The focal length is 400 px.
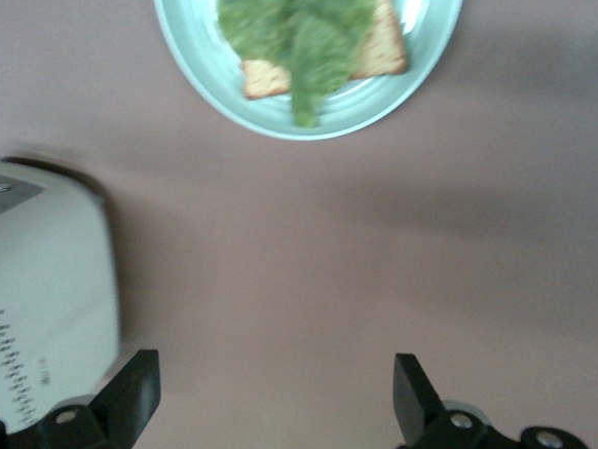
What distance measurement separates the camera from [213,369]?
0.471 metres

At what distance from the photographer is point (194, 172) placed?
355mm

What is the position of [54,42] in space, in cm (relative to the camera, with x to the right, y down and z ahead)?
(-19.8, -14.8, 32.2)

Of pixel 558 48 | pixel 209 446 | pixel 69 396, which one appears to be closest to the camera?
pixel 558 48

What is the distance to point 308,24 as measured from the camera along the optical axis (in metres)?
0.247

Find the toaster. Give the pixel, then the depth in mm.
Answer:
(32, 283), 295 mm

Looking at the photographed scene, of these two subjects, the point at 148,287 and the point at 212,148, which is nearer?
the point at 212,148

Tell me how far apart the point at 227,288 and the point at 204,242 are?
0.181 feet

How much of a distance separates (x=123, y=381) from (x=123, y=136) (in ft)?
0.907

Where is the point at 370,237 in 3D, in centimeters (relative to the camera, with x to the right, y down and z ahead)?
(6.3, 1.2, 35.3)

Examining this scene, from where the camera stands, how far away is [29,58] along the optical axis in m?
0.331

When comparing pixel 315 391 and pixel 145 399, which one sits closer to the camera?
pixel 145 399

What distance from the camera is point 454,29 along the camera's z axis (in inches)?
10.57

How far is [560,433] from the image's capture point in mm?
96

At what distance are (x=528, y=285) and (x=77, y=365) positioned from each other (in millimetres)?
418

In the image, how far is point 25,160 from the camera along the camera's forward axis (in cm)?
38.0

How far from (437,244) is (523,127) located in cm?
11.3

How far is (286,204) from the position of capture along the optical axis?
1.158ft
